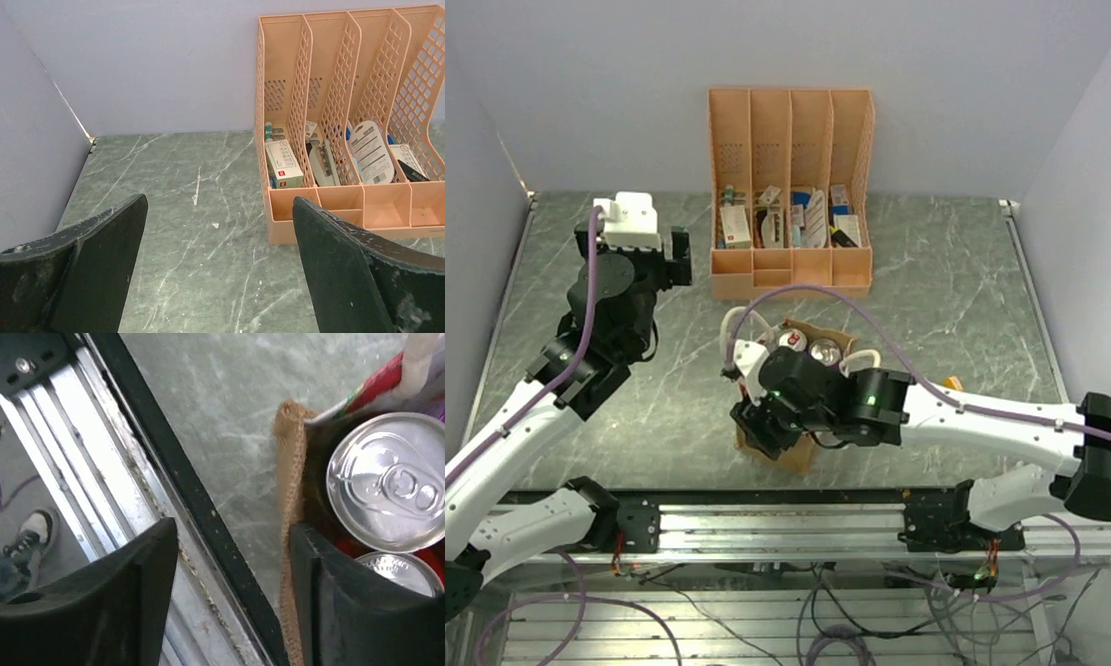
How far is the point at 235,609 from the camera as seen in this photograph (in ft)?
1.058

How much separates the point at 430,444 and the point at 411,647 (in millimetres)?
113

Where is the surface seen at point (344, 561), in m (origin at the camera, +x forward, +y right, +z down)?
(0.097, 0.031, 0.016)

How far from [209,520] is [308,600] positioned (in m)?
0.220

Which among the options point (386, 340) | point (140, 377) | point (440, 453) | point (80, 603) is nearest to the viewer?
point (80, 603)

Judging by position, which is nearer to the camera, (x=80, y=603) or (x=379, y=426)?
(x=80, y=603)

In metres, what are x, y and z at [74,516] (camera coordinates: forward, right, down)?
(0.333, -0.122, 0.013)

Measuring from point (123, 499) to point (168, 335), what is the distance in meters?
0.135

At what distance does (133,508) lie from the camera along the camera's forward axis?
12.71 inches

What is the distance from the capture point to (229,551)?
0.320 metres

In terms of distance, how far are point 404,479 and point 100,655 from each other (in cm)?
11.7

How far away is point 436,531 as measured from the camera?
0.467 feet

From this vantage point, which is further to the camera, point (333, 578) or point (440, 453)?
point (440, 453)

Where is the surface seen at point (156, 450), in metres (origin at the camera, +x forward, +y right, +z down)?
(0.316, -0.053, -0.040)

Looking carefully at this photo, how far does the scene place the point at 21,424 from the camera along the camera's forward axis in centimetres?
32.6

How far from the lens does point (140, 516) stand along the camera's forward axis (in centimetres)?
32.3

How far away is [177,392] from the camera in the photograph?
0.990 feet

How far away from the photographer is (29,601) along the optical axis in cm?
7.5

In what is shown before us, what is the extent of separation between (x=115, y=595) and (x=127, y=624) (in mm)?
12

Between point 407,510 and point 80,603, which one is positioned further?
point 407,510

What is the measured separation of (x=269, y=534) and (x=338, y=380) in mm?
128

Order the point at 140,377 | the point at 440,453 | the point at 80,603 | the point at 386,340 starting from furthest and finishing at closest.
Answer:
the point at 140,377 > the point at 386,340 > the point at 440,453 > the point at 80,603

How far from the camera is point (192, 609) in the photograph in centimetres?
32.7
